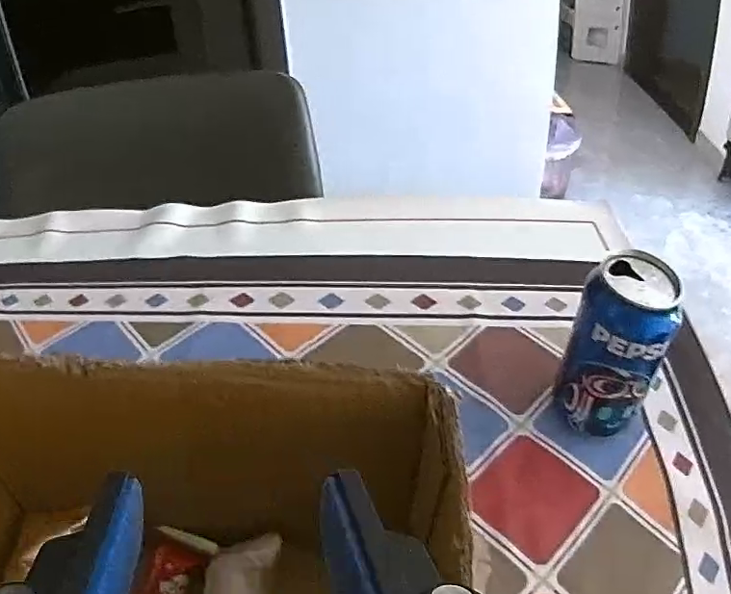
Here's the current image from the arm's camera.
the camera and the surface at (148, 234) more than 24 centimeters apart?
Yep
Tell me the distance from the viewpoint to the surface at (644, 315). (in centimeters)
~29.4 centimeters
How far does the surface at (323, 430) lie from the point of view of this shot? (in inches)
~8.7 inches
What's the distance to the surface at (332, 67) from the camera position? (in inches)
~47.3 inches
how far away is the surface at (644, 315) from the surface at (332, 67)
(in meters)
~1.052 meters
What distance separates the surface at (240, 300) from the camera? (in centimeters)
~45.7 centimeters
